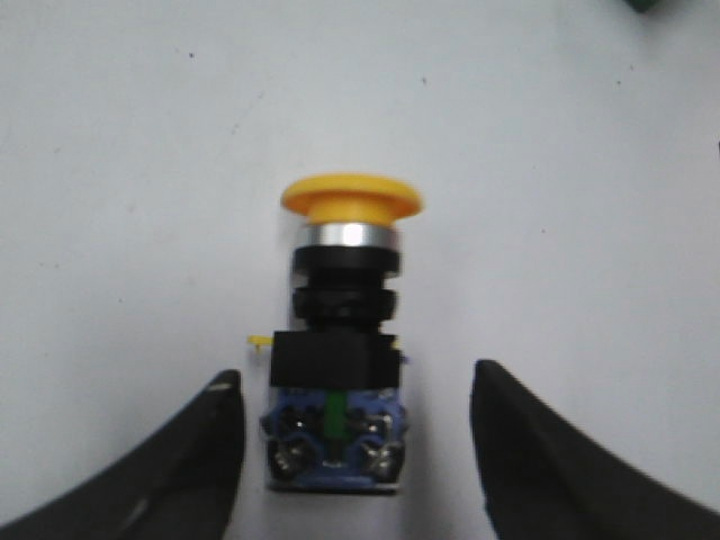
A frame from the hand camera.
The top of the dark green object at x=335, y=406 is 0.041 m above the tabletop.
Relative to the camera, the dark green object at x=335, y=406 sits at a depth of 0.127 m.
